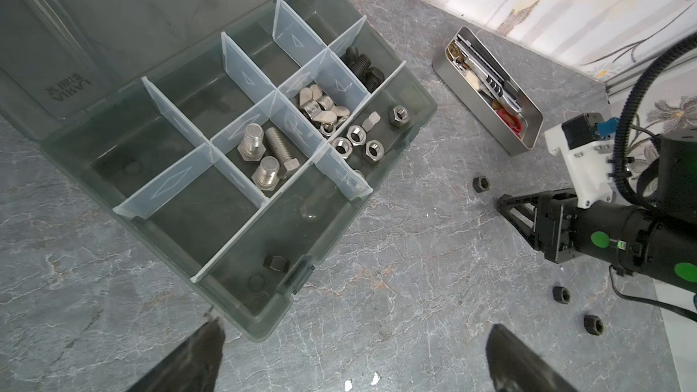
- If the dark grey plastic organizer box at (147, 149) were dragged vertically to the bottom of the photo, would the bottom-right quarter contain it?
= no
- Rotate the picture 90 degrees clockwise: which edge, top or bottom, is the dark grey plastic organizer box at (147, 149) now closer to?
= top
